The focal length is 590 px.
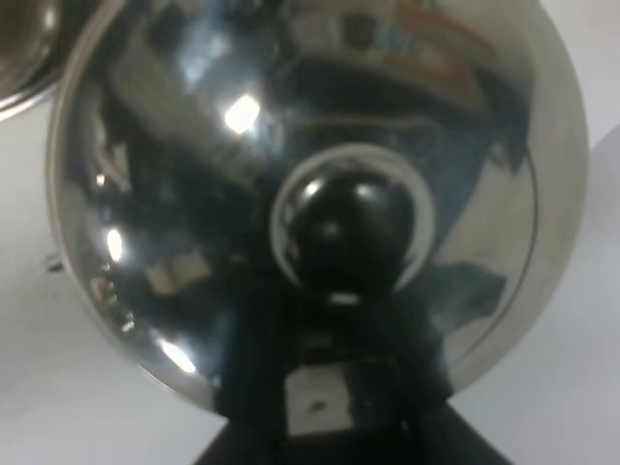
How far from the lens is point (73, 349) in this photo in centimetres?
23.7

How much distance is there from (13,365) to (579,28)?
0.26 meters

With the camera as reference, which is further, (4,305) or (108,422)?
(108,422)

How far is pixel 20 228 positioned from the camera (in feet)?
0.62

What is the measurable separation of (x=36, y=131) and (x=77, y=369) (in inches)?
4.59

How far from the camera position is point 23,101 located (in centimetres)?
16.1

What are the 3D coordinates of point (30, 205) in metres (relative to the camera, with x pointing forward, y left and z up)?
(0.184, 0.087, 0.009)

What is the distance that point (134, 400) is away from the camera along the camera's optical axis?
0.28 m

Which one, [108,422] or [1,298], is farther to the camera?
[108,422]

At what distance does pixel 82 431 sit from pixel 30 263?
11.5 centimetres

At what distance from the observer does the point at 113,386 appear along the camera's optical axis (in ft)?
0.87

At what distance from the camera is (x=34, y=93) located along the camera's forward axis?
161 millimetres

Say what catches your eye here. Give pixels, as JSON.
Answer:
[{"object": "domed lid", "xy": [194, 194]}, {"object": "round dark knob", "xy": [349, 232]}]

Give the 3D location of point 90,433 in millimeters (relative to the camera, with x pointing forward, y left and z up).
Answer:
(281, 105, -94)

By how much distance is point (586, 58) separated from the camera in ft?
0.86

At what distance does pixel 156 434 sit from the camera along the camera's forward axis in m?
0.31
